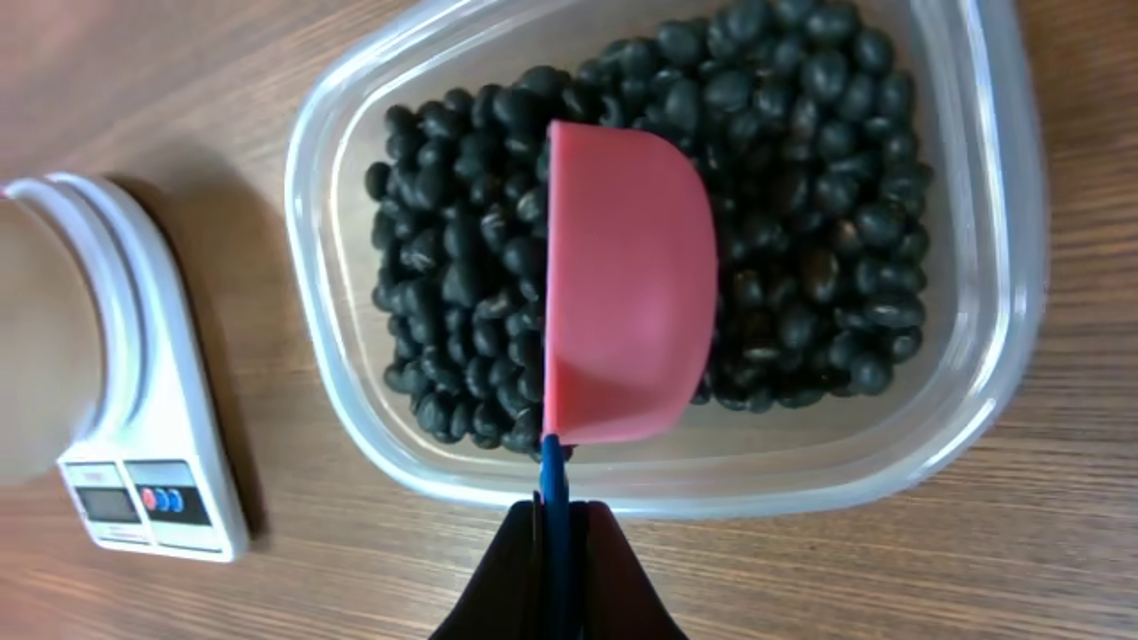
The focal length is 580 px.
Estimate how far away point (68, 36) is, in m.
0.32
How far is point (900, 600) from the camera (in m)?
0.17
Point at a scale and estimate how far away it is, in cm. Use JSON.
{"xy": [144, 470], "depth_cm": 31.5}
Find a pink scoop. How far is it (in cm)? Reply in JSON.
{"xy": [630, 308], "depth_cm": 10.9}
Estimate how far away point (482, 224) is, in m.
0.14
